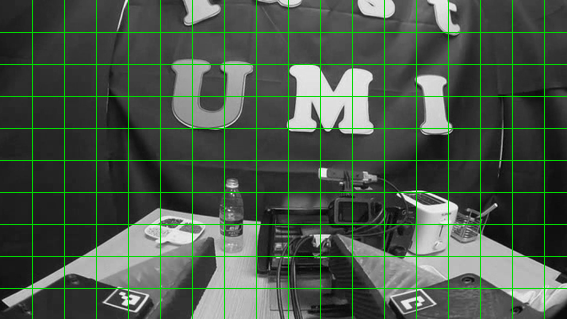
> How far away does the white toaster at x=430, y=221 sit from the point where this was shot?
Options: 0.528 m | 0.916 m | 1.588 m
0.528 m
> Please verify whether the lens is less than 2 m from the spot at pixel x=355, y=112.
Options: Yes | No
Yes
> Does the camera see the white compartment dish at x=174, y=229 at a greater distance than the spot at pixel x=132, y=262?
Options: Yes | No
Yes
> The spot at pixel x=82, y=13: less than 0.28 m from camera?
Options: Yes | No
No
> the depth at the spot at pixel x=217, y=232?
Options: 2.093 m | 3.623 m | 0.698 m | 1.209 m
0.698 m
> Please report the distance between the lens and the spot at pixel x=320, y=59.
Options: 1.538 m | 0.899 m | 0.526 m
0.899 m
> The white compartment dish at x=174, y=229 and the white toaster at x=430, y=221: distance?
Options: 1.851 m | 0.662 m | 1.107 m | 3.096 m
0.662 m
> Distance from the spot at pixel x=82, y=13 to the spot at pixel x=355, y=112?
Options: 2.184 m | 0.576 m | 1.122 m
1.122 m
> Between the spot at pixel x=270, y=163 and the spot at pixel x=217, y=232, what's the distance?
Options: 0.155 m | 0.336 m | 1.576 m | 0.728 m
0.336 m
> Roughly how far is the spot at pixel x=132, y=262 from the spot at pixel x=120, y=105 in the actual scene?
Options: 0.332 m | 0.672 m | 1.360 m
0.672 m
